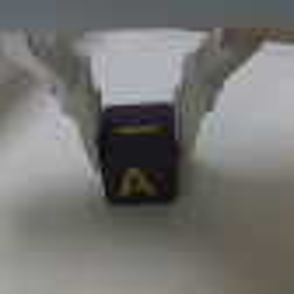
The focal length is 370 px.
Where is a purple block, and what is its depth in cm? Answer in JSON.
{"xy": [138, 148], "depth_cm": 17.1}
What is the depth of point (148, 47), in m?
0.278
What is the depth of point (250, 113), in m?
0.219
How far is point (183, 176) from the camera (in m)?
0.194
